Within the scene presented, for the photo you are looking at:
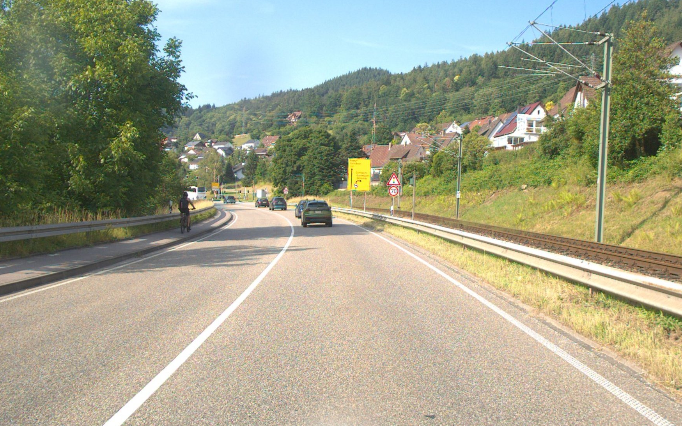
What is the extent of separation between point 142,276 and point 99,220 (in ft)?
30.3

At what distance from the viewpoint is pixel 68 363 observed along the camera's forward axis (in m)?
5.81

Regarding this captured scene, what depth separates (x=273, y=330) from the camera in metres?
7.30

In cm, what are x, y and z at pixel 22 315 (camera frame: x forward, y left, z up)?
(827, 411, -126)

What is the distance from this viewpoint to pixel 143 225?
25677 millimetres

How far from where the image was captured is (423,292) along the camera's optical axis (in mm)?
10185

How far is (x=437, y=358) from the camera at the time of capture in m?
5.97

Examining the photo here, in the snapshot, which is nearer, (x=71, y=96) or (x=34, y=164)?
(x=34, y=164)

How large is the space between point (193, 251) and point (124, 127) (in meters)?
8.09

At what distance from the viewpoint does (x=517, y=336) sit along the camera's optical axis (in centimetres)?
682

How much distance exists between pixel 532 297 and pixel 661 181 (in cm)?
2309

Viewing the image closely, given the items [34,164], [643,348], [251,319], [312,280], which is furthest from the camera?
[34,164]

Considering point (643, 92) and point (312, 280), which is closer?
point (312, 280)

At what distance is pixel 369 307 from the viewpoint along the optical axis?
28.9ft

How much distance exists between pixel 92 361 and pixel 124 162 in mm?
19393

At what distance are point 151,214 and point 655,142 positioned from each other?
28648 mm

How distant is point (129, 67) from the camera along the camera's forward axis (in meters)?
23.9

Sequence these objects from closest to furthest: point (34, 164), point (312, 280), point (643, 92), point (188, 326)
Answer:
point (188, 326) → point (312, 280) → point (34, 164) → point (643, 92)

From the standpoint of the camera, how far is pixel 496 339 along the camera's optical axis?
6730mm

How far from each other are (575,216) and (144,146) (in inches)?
846

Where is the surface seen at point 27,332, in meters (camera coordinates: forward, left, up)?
(7.19, 3.52, -1.28)

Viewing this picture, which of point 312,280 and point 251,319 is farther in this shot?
point 312,280

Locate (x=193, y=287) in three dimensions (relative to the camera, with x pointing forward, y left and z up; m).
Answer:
(10.82, 2.51, -1.22)
